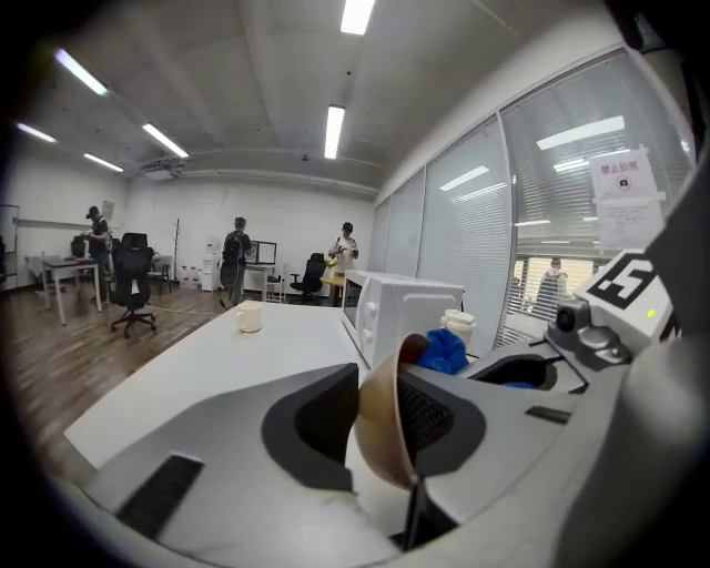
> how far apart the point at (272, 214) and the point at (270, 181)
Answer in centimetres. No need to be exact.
Roughly 81 cm.
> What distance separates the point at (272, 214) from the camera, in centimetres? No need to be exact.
Roughly 320 cm.
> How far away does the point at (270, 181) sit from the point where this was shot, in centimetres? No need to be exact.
Roughly 312 cm.
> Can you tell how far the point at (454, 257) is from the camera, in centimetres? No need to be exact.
Roughly 133 cm.
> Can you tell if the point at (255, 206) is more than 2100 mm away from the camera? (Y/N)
Y.
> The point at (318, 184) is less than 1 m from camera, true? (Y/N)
N.
